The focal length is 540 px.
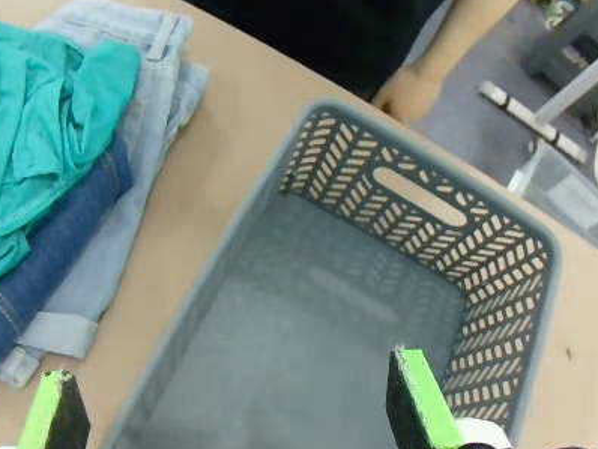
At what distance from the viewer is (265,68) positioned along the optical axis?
0.534 metres

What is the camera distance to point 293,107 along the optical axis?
0.524 m

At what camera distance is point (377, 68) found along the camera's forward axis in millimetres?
628

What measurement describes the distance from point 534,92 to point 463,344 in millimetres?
1847

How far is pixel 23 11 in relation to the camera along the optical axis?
488 mm

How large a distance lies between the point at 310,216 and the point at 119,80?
0.198m

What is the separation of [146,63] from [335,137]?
0.573 ft

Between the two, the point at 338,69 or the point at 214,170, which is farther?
the point at 338,69

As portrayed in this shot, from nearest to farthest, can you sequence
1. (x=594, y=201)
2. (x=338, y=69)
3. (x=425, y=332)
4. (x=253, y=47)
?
(x=425, y=332), (x=253, y=47), (x=338, y=69), (x=594, y=201)

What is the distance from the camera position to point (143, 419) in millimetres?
330

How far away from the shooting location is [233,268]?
43.6 cm

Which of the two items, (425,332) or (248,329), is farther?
(425,332)

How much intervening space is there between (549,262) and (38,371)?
0.390m

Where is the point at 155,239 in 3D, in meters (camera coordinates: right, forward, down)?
(-0.116, 0.432, 0.012)

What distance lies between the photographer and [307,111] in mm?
365

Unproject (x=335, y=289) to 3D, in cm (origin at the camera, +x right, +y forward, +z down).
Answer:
(3.0, 45.2, 5.4)

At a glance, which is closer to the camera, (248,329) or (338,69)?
(248,329)

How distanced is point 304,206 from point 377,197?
7.2 centimetres

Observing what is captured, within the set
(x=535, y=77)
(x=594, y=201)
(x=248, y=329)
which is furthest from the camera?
(x=535, y=77)

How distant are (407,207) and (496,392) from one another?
0.162 meters

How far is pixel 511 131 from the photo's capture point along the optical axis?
72.79 inches

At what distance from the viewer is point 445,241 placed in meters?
0.441

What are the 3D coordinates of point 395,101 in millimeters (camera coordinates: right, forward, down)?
(120, 667, -155)
